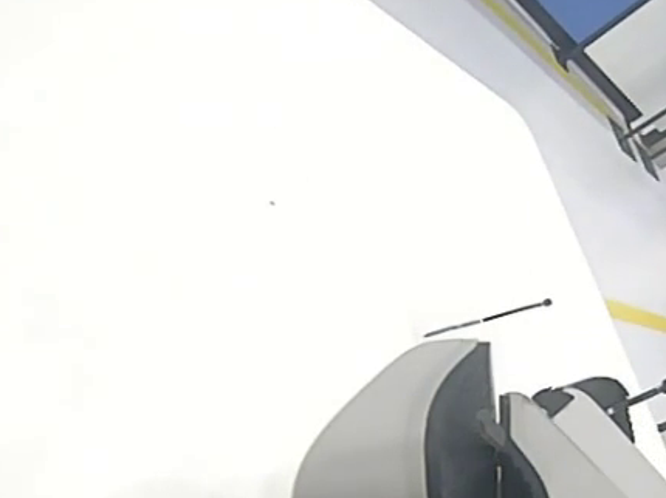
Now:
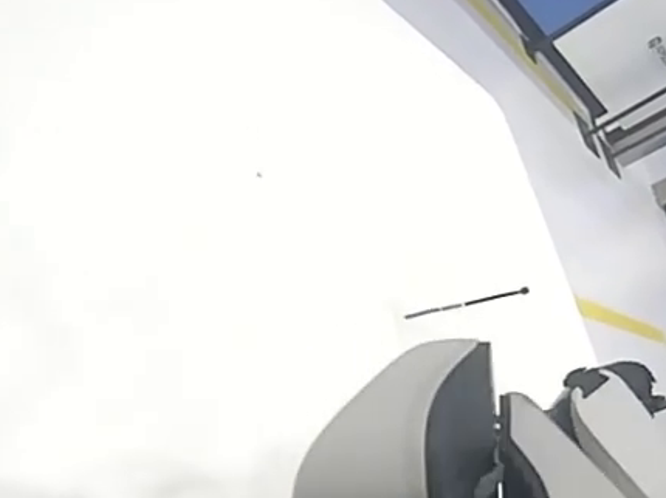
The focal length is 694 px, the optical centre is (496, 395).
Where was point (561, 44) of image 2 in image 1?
[592, 50]
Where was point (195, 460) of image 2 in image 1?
[213, 485]
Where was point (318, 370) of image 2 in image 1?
[338, 390]
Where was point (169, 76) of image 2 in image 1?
[184, 113]
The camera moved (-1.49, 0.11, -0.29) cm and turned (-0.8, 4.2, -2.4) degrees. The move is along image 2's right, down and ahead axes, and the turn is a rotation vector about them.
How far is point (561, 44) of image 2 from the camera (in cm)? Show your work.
In image 1: (592, 50)
Lens distortion: small
With the camera's turn undone = (592, 50) rotated by (0.8, -4.2, 2.4) degrees = (556, 44)
Disparity in x = 556 − 561 = -5 px, too small to triangulate
Depth ≈ 334.0 cm
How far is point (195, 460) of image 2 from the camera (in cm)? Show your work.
In image 1: (213, 485)
Lens distortion: small
With the camera's turn undone = (213, 485) rotated by (0.8, -4.2, 2.4) degrees = (149, 465)
Disparity in x = 149 − 195 = -46 px
Pixels from centre = 149 − 496 = -347 px
Depth = (focal length × move right − pixels from centre × move ahead) ÷ disparity = (694 × (-1.49) − (-347) × (-0.29)) ÷ (-46) = (-1034.06 − 100.63) ÷ (-46) = -1134.69 ÷ (-46) = 24.7 cm
